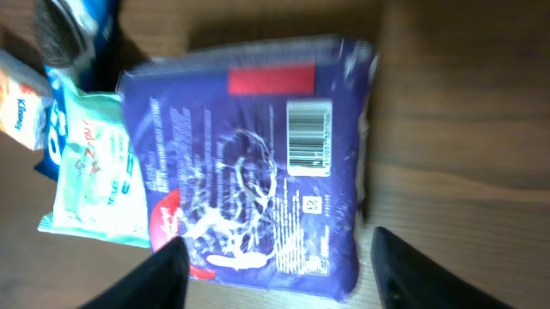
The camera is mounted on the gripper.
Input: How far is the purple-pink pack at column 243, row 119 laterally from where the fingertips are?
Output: 1.3 centimetres to the left
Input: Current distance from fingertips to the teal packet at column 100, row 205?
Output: 15.8 centimetres
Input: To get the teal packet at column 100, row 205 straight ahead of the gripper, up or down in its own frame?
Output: down
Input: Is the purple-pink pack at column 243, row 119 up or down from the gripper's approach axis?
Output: up
